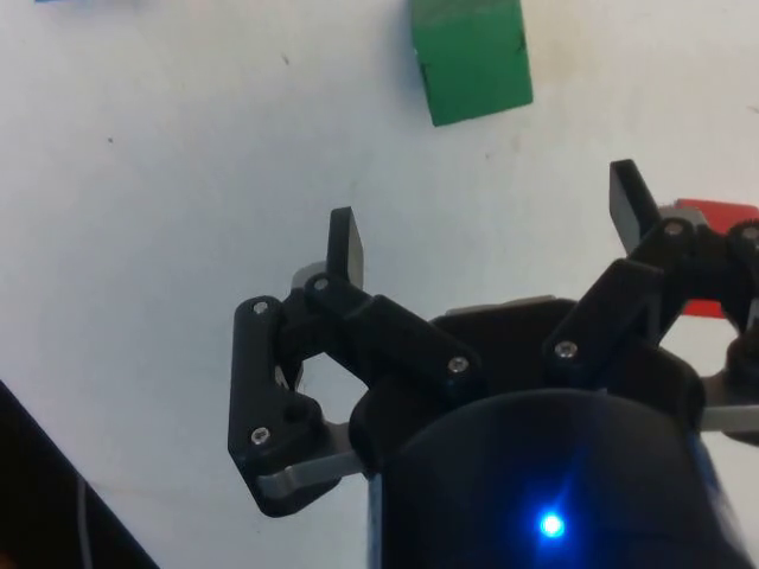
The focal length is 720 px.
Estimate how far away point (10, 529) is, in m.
0.710
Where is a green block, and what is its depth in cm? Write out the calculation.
Pixel: (470, 44)
Edge pixels: (418, 63), (525, 49)
Apparent span = √((525 - 418)² + (63 - 49)²) = 108 px
Physical span ≈ 4.8 cm
Depth = focal length · physical span / apparent span = 720 · 4.8 / 108 = 32.0 cm
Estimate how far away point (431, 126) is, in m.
0.402
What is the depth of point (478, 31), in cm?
31.8
